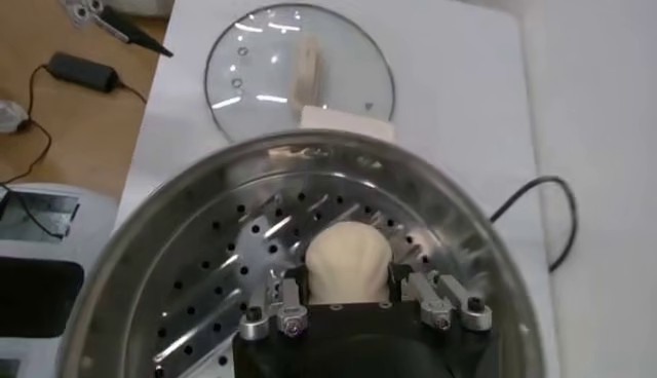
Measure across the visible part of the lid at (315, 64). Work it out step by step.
Physical size ~ 26.7 cm
Edge pixels: (205, 80), (382, 55)
Size in pixels = sqrt((382 - 205)**2 + (80 - 55)**2) = 179 px
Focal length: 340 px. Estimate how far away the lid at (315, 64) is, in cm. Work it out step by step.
Distance = focal length * physical size / size in pixels = 340 * 26.7 / 179 = 50.7 cm
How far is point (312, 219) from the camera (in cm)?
30.1
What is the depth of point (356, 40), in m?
0.523
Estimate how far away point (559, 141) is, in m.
0.482
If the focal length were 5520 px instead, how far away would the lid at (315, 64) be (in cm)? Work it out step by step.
Distance = focal length * physical size / size in pixels = 5520 * 26.7 / 179 = 823.4 cm
